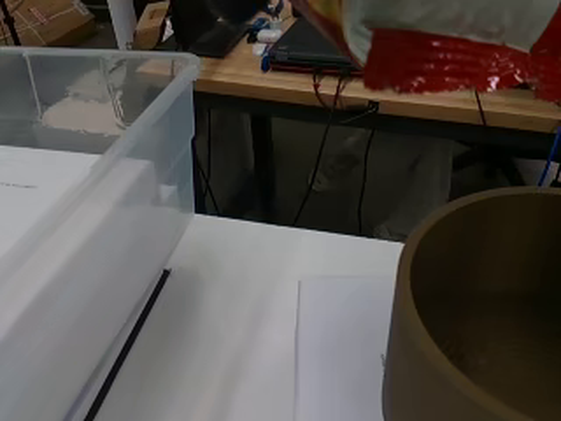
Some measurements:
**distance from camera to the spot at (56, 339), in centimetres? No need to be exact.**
Around 34 centimetres.

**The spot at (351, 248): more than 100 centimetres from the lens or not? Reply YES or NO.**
NO

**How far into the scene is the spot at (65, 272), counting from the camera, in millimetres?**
It's about 333 millimetres away.

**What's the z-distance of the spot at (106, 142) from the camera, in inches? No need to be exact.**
That's 21 inches.

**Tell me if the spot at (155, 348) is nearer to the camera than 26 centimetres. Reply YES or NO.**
NO

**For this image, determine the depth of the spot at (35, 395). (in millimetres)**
Approximately 325 millimetres.

